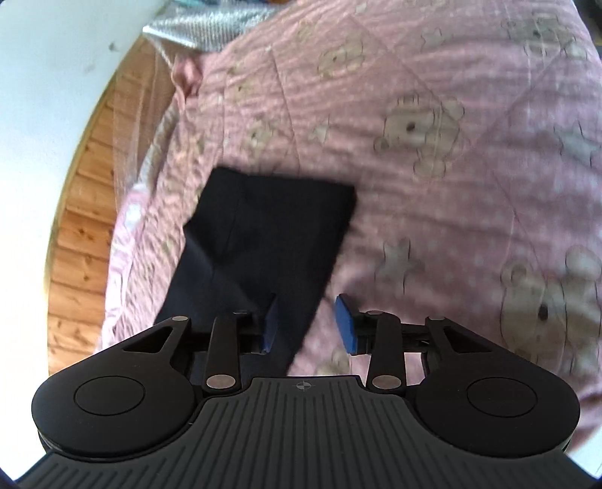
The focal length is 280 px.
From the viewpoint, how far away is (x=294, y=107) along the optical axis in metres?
0.243

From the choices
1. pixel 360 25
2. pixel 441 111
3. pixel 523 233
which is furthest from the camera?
pixel 360 25

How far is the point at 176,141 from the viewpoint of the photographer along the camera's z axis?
505 mm

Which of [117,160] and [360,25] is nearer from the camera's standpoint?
[360,25]

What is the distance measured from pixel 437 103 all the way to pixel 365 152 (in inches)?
2.28

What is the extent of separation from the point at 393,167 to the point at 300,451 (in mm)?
151

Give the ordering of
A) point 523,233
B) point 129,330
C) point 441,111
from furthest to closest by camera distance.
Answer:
point 129,330, point 441,111, point 523,233

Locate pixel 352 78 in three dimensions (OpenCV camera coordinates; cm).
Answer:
(3.6, -13.6, 20.1)

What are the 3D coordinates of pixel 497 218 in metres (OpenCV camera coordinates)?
(0.089, -0.012, 0.111)

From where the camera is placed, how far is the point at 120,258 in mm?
513

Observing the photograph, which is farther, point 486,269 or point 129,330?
point 129,330

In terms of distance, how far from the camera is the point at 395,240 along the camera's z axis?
146 mm

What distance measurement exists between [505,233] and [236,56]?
20.23 inches

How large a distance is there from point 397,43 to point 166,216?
401 mm

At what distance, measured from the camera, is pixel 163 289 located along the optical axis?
347 millimetres

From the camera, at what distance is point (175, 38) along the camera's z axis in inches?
19.60

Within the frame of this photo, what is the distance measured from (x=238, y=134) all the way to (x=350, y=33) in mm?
170

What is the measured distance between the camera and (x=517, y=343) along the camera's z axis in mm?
92

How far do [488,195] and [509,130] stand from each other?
0.041m

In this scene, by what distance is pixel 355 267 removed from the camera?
0.160 m

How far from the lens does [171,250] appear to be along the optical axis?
356 millimetres

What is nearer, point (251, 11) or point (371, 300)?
point (371, 300)

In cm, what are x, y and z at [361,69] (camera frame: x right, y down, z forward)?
(4.3, -14.3, 19.7)
